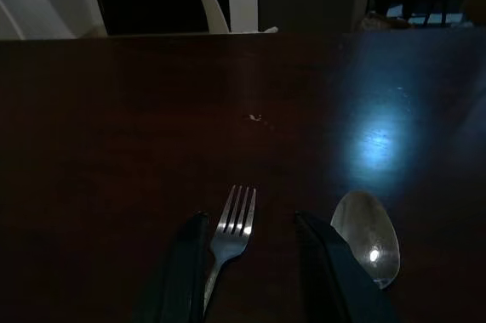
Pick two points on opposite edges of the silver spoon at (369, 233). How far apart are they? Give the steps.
Real span ≈ 5.7 cm
Endpoints: (344, 197), (397, 272)
Span in the image = √((397 - 344)² + (272 - 197)²) = 92 px
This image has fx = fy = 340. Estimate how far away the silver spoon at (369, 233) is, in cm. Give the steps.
Depth = focal length · real span / span in the image = 340 · 5.7 / 92 = 21.1 cm
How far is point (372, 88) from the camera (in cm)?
39.4
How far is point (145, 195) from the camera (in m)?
0.292
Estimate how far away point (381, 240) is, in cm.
22.4
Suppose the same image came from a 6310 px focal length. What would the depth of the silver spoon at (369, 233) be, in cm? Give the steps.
Depth = focal length · real span / span in the image = 6310 · 5.7 / 92 = 390.9 cm
